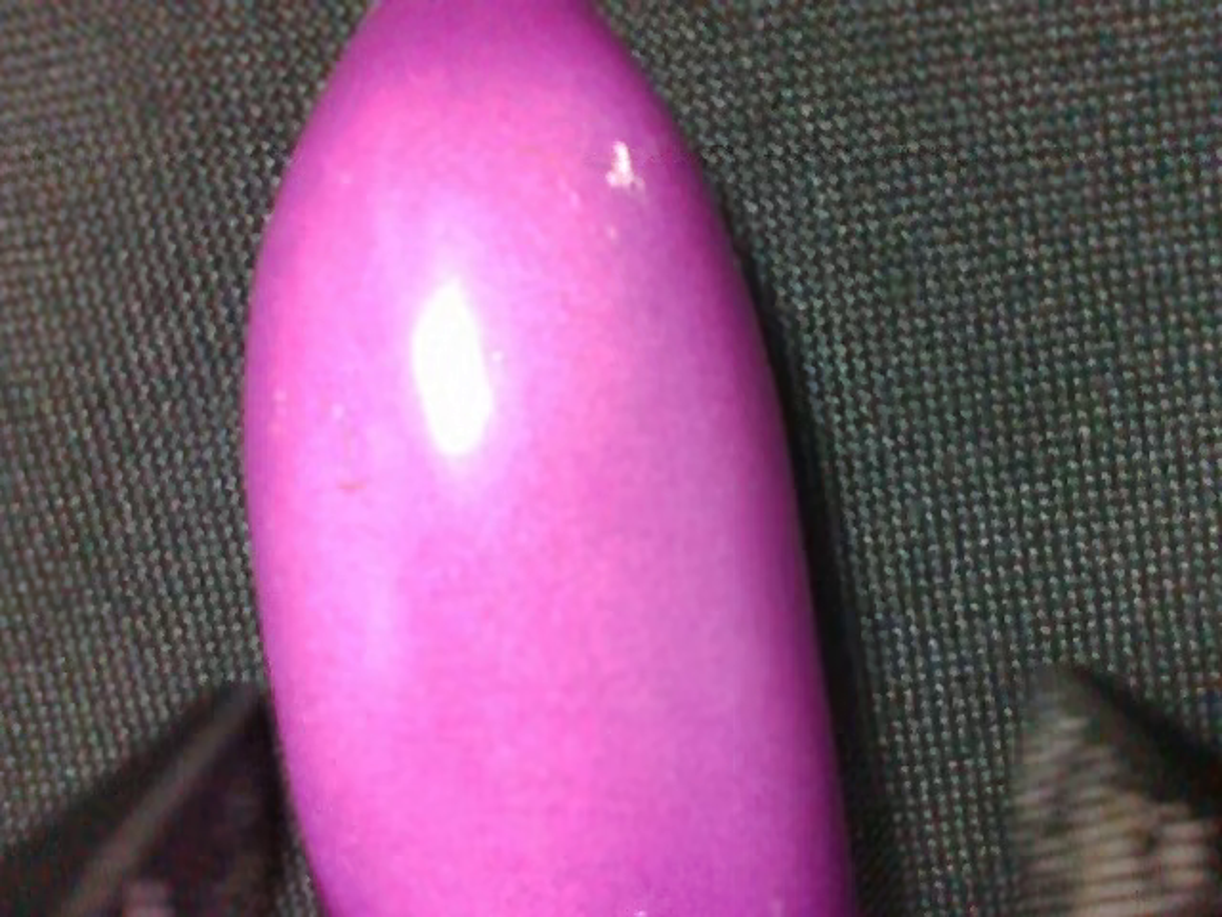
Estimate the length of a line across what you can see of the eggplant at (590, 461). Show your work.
Physical size ≈ 4.5 cm
Edge pixels: (248, 511), (783, 434)
Size in the image = √((783 − 248)² + (511 − 434)²) = 541 px
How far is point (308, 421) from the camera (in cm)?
9.0
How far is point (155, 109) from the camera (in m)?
0.122
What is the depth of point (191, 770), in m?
0.103
